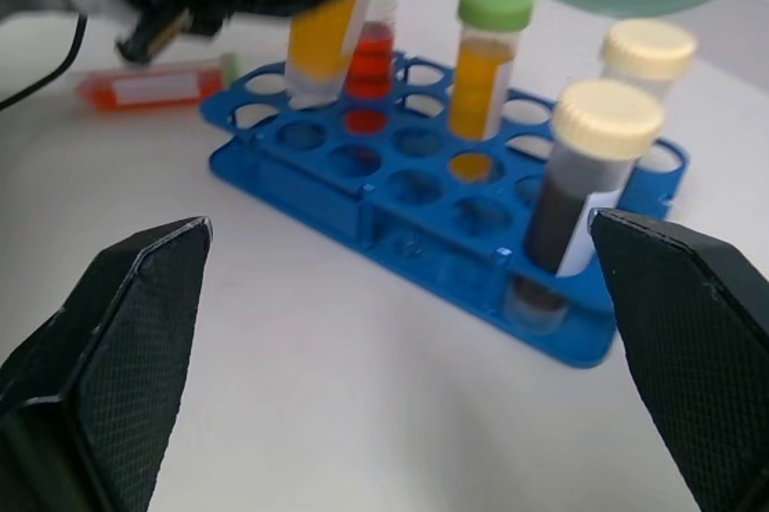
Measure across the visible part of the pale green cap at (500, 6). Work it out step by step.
Physical span ~ 3.3 cm
Endpoints: (459, 6), (531, 6)
Span in the image = 531 - 459 = 72 px
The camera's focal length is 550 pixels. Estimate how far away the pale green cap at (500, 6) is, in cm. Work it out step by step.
Depth = focal length * physical span / span in the image = 550 * 3.3 / 72 = 25.2 cm
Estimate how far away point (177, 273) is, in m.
0.084
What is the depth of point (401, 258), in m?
0.279
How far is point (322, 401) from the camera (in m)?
0.226
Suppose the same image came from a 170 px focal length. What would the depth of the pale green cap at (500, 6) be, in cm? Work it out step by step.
Depth = focal length * physical span / span in the image = 170 * 3.3 / 72 = 7.8 cm
